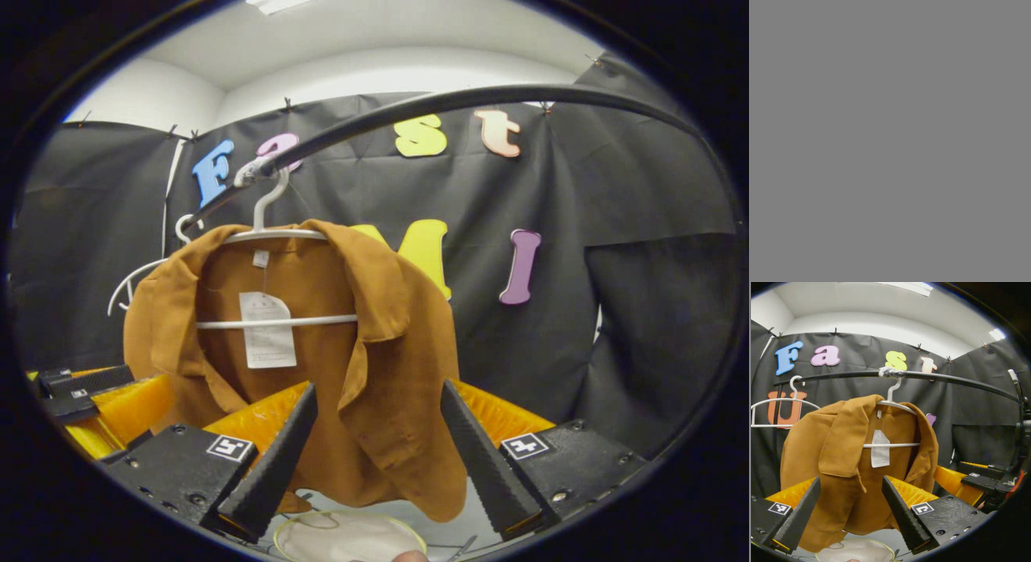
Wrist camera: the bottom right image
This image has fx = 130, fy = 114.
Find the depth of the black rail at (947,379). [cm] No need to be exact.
About 23 centimetres.
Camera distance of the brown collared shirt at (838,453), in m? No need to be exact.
About 0.16 metres.
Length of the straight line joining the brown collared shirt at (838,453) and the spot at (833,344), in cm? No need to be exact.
About 101 centimetres.
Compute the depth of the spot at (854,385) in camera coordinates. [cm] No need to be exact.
About 75 centimetres.
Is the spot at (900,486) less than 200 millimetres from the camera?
Yes.
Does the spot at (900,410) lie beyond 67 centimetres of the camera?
No.
